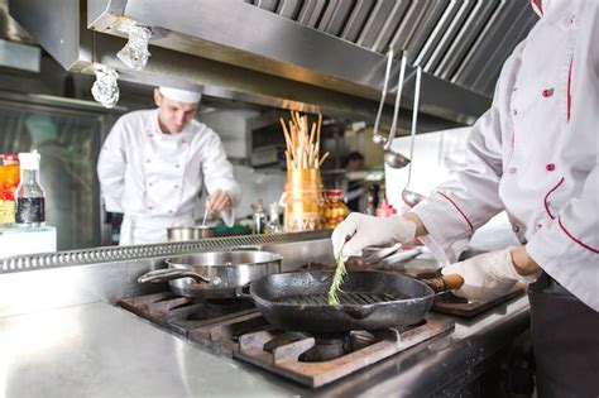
[request] Report the depth difference of the surface at 276,48 with respect to the surface at 63,264.
(A) 93.3 cm
(B) 19.8 cm
(C) 9.1 cm
(D) 43.0 cm
[reply] B
[request] Could you estimate how far the stainless steel pot at 215,272 is from the camera?
(A) 108.7 cm
(B) 201.6 cm
[reply] A
[request] Give the depth of the white latex glove at 488,276 relative to the camera.
(A) 168.6 cm
(B) 252.3 cm
(C) 112.7 cm
[reply] C
[request] What distance is the surface at 80,295 from the camera at?
(A) 73.4 cm
(B) 111.7 cm
(C) 170.2 cm
(D) 48.2 cm
[reply] B
